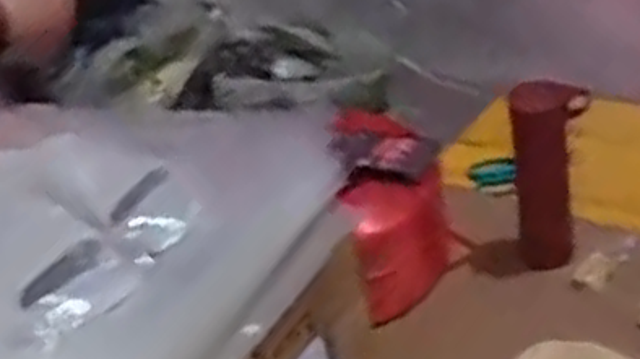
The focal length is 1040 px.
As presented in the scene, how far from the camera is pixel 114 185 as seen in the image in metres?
0.848

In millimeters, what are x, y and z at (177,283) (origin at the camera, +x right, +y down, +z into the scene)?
(-109, 81, 823)

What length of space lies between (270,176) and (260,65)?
67.3 centimetres

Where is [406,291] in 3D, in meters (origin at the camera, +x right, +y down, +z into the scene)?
(0.094, 0.121, 1.112)

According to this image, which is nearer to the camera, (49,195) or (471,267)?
(49,195)

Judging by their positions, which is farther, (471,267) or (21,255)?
(471,267)

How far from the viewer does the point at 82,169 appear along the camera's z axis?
850 millimetres

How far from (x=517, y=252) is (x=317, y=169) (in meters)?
0.350

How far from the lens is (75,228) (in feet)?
2.669

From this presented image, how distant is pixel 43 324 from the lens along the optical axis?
2.454 feet

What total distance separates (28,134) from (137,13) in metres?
1.875

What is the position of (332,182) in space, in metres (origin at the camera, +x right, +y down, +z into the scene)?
(0.011, 0.003, 0.910)

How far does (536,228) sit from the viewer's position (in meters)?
1.147

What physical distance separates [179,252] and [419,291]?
373mm

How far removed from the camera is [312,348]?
89.0 centimetres

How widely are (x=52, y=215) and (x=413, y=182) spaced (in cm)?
42.8

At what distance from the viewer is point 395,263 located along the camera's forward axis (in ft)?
3.636

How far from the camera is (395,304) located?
1108 mm

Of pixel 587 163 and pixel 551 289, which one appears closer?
pixel 551 289

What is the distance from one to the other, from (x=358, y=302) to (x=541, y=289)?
0.246m

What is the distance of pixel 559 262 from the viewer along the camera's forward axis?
1173mm

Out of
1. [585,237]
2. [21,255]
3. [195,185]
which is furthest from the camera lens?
[585,237]

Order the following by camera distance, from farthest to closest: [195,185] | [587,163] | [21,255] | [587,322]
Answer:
[587,163], [587,322], [195,185], [21,255]
